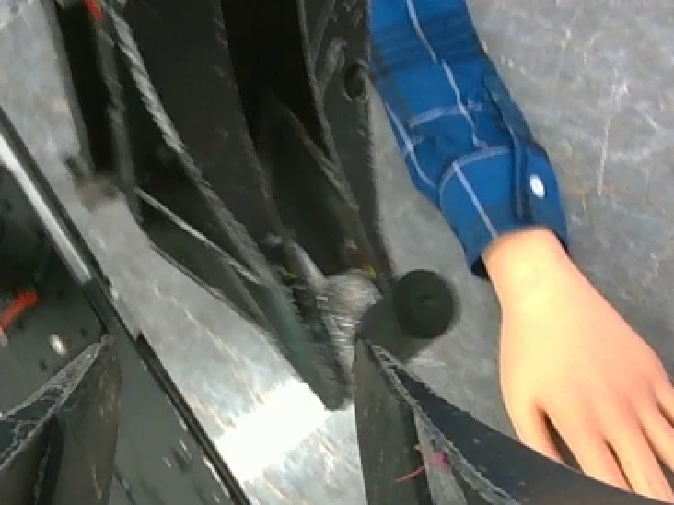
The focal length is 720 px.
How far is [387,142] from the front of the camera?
535 mm

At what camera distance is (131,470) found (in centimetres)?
48.6

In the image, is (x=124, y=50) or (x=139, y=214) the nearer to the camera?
(x=124, y=50)

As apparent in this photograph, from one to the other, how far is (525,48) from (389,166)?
0.432ft

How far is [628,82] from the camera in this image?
20.45 inches

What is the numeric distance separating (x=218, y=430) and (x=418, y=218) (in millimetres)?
201

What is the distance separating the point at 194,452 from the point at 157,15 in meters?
0.40

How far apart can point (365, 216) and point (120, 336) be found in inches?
15.08

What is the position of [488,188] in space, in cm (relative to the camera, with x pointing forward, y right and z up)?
(45.3, 9.1, 3.8)

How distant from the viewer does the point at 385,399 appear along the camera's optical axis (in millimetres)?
119

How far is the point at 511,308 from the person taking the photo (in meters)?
0.45

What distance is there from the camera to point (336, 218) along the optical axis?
189mm

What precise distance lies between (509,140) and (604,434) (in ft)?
0.61

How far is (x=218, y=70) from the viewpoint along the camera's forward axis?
0.15 metres

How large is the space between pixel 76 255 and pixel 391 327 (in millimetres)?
459

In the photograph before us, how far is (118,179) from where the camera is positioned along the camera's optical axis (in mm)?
199

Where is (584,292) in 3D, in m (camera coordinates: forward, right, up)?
(0.437, 0.142, -0.023)

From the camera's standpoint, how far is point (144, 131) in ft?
0.56

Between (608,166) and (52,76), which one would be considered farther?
(52,76)

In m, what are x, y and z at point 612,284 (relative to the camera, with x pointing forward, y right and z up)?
(0.475, 0.171, -0.020)

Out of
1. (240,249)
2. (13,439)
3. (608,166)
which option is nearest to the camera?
(13,439)

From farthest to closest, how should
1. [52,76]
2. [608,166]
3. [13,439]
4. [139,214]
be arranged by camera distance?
[52,76] > [608,166] > [139,214] > [13,439]

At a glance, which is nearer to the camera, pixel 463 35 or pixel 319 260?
pixel 319 260
